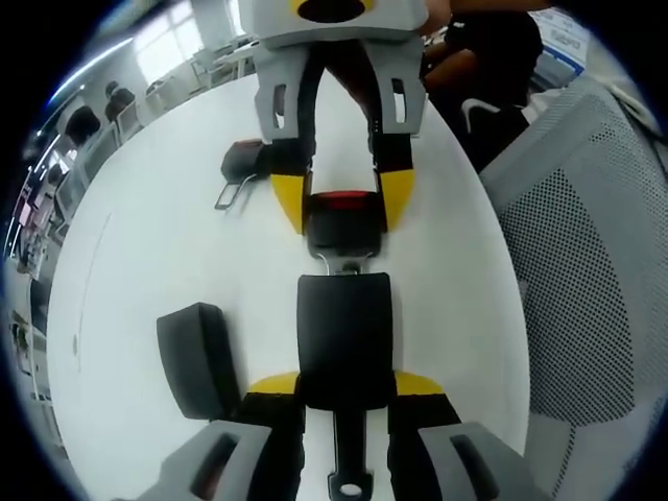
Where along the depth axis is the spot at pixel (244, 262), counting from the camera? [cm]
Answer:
Estimated at 15.7 cm.
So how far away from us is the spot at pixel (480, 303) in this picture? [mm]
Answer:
Its depth is about 134 mm.
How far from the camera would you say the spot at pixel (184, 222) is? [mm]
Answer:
Approximately 179 mm.
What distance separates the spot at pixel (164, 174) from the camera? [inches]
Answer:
Estimated at 8.8 in.
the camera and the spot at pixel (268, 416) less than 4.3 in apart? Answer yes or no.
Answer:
Yes.
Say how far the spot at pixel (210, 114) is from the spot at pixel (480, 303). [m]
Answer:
Looks like 0.492 m.
